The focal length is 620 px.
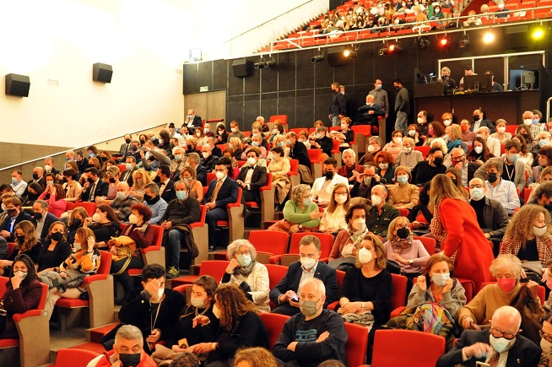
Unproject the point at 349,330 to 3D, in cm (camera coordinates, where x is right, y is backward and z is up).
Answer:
(41, -342, -82)

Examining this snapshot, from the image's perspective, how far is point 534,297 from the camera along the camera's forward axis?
3.07 meters

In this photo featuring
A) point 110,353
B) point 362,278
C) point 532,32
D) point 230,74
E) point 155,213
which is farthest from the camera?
point 230,74

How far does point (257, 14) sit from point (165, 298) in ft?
44.3

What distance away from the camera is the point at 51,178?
907 centimetres

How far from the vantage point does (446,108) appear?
10.7 meters

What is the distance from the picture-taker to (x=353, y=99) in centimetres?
1297

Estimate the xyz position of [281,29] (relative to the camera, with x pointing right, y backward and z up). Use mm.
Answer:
(157, -17232, 4214)

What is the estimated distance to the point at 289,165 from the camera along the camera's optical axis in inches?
310

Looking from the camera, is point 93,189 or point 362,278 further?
point 93,189

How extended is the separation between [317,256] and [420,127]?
6595mm

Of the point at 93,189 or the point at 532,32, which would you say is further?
the point at 532,32

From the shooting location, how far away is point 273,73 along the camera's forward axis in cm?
1394

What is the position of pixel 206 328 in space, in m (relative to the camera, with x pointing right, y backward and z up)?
(-0.41, -3.64, -0.86)

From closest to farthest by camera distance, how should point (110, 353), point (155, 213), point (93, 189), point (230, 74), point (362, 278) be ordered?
point (110, 353), point (362, 278), point (155, 213), point (93, 189), point (230, 74)

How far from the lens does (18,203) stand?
7.18m

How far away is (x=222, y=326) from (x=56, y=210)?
17.1 ft

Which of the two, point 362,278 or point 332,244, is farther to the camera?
point 332,244

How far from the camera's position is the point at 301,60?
44.6 ft

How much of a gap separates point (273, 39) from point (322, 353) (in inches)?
571

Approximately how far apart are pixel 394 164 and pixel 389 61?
5.64 meters

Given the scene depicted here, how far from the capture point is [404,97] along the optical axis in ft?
37.0

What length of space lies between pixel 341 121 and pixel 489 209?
18.9 ft
